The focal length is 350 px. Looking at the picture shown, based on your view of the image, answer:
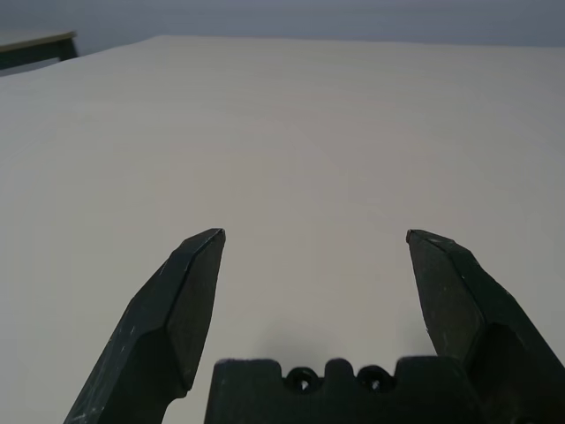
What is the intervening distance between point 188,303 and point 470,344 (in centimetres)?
6.9

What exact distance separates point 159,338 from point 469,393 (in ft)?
0.203

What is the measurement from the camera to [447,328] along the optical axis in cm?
9.1

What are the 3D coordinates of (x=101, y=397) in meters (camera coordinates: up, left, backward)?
(-0.034, 0.033, -0.064)

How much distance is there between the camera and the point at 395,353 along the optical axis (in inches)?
6.50

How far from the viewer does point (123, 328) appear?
78mm

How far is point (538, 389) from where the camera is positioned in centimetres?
6.5

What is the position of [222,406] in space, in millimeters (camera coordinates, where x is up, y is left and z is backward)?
(-32, 9, -57)

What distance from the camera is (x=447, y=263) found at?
95mm

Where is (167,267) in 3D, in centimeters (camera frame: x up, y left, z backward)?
(-1.5, 3.0, -9.4)

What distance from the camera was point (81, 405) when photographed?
0.207 ft

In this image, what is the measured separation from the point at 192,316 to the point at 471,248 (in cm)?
19.3

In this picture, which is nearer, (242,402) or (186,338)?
(242,402)

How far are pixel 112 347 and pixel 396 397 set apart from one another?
0.188 feet

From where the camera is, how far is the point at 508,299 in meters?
0.080

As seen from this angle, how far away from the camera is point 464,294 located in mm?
84

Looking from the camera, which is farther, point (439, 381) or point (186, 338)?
point (186, 338)

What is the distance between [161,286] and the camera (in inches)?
3.47

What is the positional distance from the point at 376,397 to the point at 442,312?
0.048m
